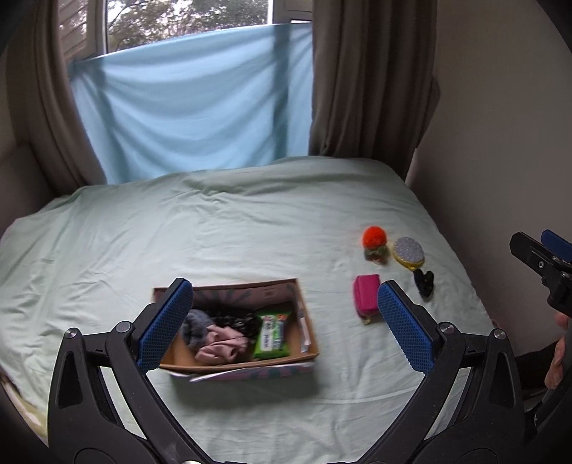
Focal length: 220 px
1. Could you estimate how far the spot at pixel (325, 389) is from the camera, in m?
0.337 m
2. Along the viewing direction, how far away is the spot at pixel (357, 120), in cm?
84.5 cm
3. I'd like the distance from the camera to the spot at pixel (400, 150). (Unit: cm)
95.8 cm
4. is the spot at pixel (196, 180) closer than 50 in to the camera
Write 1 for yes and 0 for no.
1
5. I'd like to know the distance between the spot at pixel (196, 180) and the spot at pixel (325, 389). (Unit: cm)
78.7 cm
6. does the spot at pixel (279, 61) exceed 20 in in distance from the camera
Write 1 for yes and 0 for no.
1
